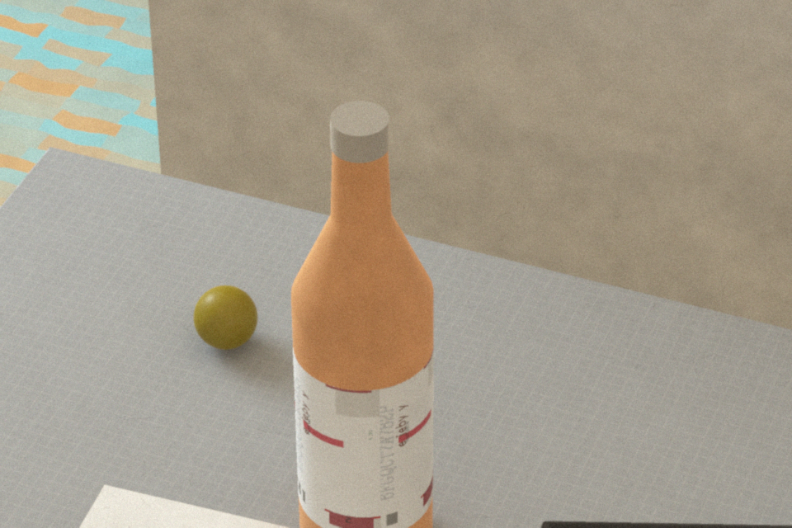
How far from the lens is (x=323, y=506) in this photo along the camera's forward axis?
1536 millimetres

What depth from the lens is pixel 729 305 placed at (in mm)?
1983

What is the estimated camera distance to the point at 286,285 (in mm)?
1775

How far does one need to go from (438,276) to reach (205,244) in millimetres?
155

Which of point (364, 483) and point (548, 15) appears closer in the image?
point (364, 483)

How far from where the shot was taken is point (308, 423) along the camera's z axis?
150.7cm

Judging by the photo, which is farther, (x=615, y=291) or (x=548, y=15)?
(x=548, y=15)

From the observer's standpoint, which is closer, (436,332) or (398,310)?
(398,310)

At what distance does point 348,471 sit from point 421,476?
1.82 inches

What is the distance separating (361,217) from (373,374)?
9.2 centimetres

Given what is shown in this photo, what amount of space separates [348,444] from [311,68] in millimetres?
555

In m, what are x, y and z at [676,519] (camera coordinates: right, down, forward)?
(0.163, 0.148, 1.610)

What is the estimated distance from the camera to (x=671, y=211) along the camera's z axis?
1.951 meters

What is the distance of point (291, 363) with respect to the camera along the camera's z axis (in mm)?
1717

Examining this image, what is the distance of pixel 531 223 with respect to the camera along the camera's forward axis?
2007 millimetres

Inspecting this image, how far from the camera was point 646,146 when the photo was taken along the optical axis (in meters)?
1.925

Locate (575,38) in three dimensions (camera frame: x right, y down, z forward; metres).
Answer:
(0.122, -0.154, 1.892)
